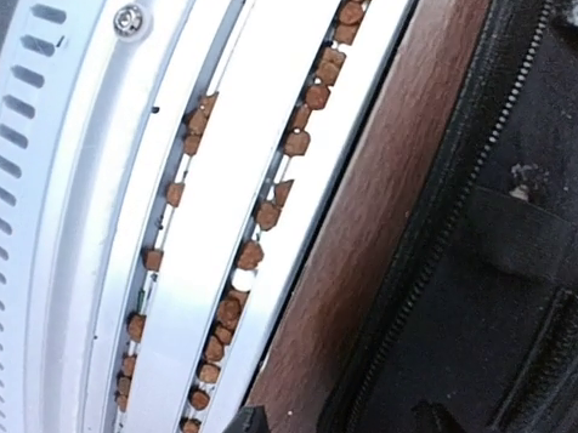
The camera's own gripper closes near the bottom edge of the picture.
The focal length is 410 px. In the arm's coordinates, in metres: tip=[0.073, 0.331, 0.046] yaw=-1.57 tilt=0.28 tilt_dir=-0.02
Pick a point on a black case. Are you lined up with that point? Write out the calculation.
Black case: at (545, 305)
Going straight down, the gripper lands at: (341, 384)
Offset right in the image ≈ 0.062 m
Offset up in the image ≈ 0.020 m
Image right, in the arm's axes = (cos(yaw), sin(yaw)) = (cos(-1.57), sin(-1.57)) = (0.001, -1.000)
Image up, in the arm's axes = (-sin(yaw), cos(yaw)) = (1.000, 0.001)
Move = offset right × image right + offset up × image up = 0.062 × (0.001, -1.000) + 0.020 × (1.000, 0.001) = (0.020, -0.062) m
New position = tip + move = (0.073, 0.331) + (0.020, -0.062) = (0.093, 0.269) m
Length of the move = √(0.020² + (-0.062)²) = 0.065 m
Lined up (within 0.02 m)? 0.065 ≥ 0.02, so no
